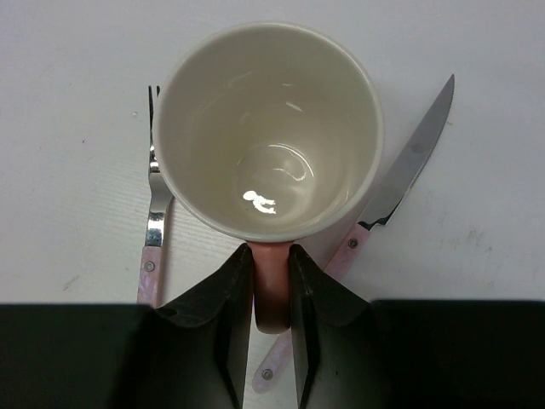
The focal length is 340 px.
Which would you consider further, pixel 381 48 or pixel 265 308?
pixel 381 48

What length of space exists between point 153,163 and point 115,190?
3.1 centimetres

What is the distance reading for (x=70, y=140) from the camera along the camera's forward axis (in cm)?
22.5

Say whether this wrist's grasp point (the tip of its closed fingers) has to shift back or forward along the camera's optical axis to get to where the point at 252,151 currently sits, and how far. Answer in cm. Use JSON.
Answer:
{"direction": "forward", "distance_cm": 2.2}

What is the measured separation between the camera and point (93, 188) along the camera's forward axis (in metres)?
0.22

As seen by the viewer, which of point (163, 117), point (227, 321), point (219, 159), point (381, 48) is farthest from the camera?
point (381, 48)

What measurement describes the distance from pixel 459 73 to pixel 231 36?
17.7 centimetres

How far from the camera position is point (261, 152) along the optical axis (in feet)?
0.56

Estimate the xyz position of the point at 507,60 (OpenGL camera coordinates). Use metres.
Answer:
(0.162, 0.097, -0.226)

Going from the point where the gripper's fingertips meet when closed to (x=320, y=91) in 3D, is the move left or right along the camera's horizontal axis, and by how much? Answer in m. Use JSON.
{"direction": "right", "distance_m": 0.021}

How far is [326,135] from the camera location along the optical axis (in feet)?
0.49

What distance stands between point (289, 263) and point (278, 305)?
0.02m

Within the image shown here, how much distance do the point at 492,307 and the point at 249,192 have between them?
5.63 inches

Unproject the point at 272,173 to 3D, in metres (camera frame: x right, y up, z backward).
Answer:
(0.002, 0.015, -0.171)

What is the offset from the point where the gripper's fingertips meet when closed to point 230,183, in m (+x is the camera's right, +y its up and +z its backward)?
(-0.020, 0.031, -0.019)

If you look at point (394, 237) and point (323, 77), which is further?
point (394, 237)

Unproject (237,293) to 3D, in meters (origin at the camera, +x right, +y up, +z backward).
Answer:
(-0.009, -0.024, -0.088)

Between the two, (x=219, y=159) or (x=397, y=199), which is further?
(x=397, y=199)

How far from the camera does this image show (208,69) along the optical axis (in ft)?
0.43

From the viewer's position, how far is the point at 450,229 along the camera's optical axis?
209 mm

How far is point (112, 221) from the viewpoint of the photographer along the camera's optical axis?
216 mm

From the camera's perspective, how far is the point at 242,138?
0.16 meters

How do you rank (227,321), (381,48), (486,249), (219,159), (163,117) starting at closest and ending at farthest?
(227,321)
(163,117)
(219,159)
(486,249)
(381,48)

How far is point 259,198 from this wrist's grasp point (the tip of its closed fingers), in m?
0.03

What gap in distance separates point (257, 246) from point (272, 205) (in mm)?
46

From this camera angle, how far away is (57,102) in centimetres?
23.0

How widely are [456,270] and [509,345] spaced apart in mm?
199
